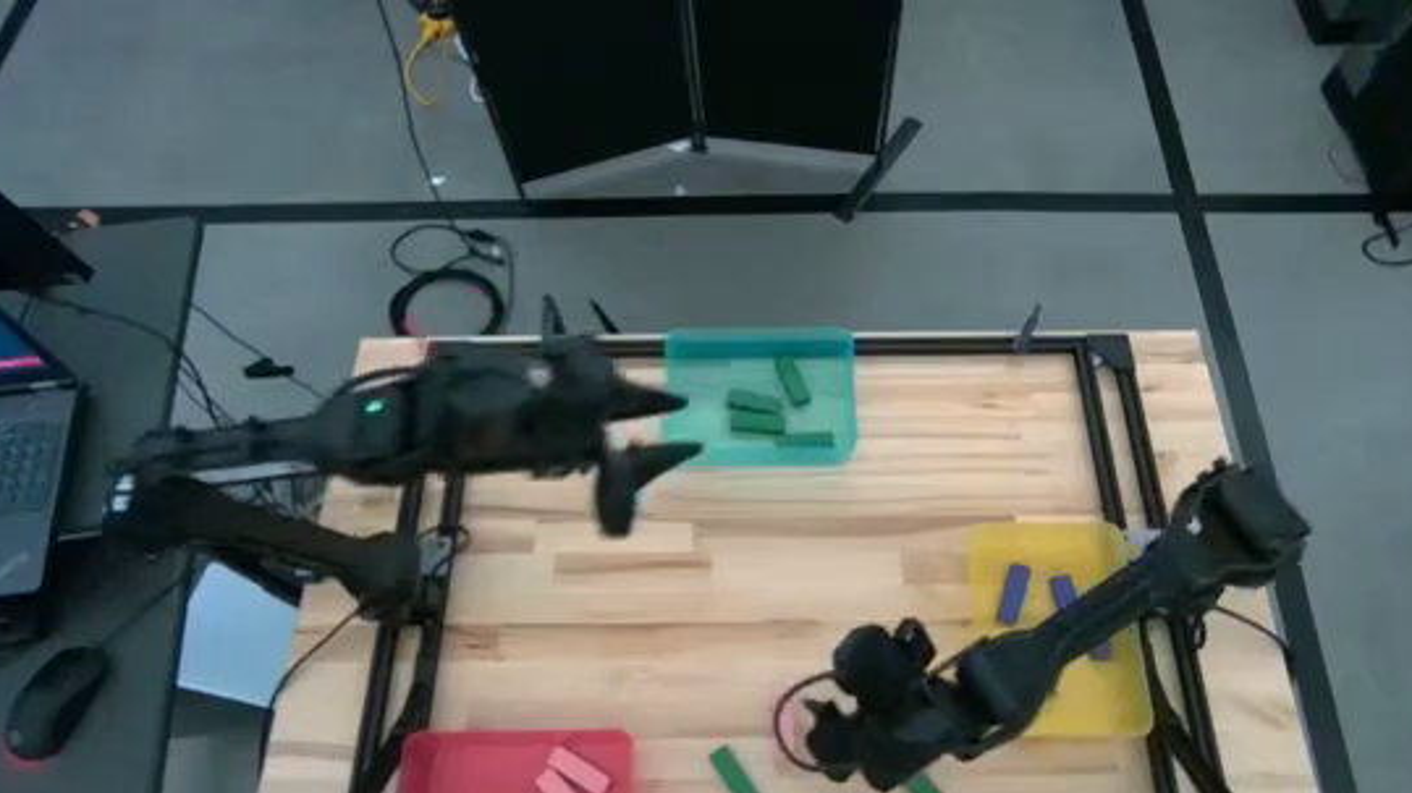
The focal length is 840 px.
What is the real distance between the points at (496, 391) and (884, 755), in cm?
43.4
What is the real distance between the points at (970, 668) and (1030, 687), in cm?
5.1
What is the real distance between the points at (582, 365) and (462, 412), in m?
0.100
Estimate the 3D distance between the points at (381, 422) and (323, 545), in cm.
28.6
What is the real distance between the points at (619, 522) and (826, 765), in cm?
32.8
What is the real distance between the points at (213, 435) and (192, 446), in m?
0.017
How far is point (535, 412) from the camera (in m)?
0.673
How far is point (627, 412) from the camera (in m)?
0.755
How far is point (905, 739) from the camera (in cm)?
69.2
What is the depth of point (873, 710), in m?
0.822
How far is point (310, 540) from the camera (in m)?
0.832
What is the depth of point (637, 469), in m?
0.670
